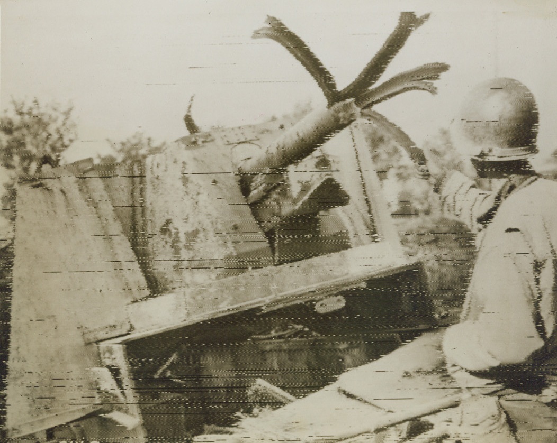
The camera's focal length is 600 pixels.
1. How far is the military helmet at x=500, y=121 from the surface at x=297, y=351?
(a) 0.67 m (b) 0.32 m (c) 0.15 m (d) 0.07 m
a
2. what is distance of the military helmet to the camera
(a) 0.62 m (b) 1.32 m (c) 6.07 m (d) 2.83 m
b
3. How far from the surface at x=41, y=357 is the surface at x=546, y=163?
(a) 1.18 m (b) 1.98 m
a
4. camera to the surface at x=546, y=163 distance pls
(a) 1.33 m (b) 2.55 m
a
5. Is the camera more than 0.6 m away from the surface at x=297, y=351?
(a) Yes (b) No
a
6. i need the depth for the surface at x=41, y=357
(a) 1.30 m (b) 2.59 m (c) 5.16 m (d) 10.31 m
a
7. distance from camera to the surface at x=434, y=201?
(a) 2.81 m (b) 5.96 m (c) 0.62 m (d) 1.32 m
d
